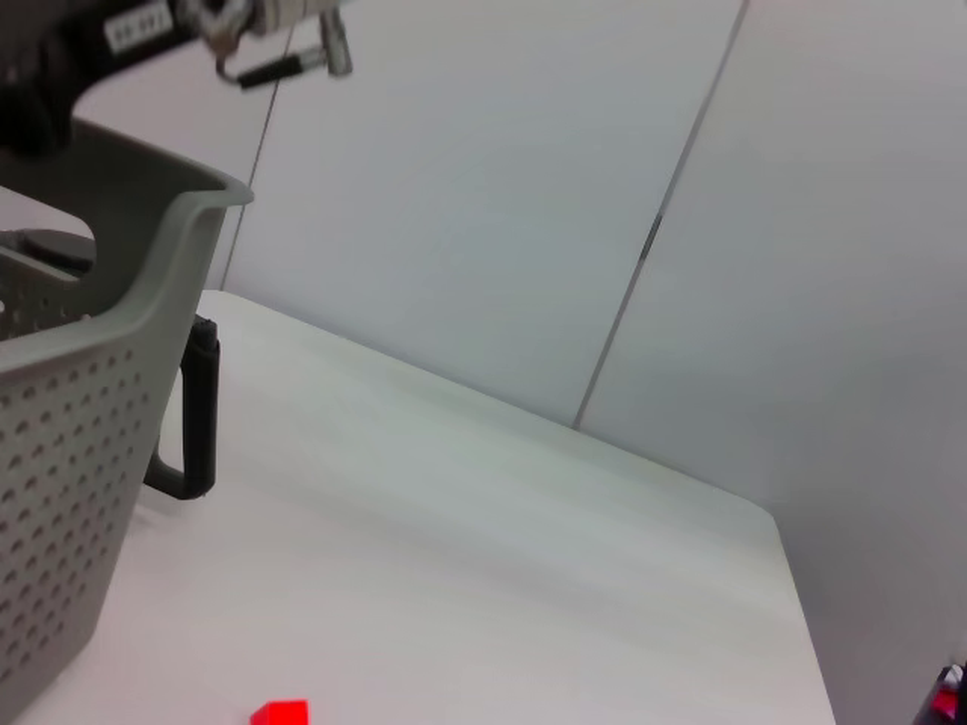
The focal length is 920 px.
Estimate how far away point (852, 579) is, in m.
0.844
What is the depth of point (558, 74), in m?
0.827
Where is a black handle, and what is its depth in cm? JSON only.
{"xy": [203, 351], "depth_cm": 43.7}
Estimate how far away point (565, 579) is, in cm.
56.9
